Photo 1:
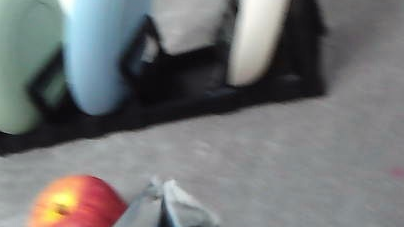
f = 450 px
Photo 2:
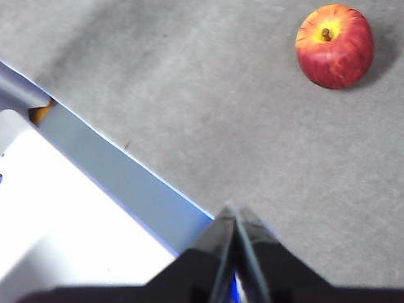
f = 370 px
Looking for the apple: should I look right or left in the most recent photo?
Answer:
Right
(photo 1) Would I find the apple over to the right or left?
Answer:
Left
